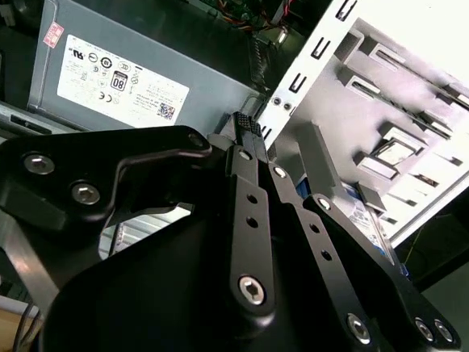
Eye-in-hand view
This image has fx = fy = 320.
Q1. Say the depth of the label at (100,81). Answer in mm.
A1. The label at (100,81) appears at a camera distance of 201 mm.

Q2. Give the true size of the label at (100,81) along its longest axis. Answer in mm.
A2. The longest visible dimension of the label at (100,81) is 77 mm.

